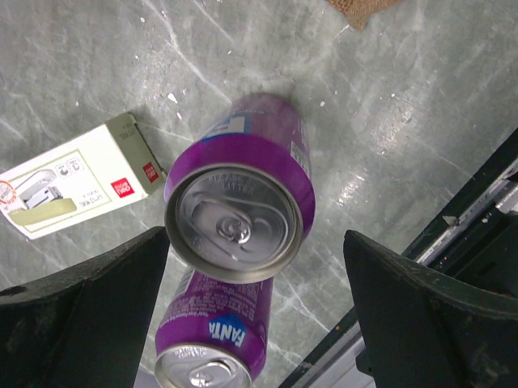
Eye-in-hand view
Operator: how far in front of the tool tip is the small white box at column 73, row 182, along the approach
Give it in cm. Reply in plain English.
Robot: 6.1 cm from the fingertips.
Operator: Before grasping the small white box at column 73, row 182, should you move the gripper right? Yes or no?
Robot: no
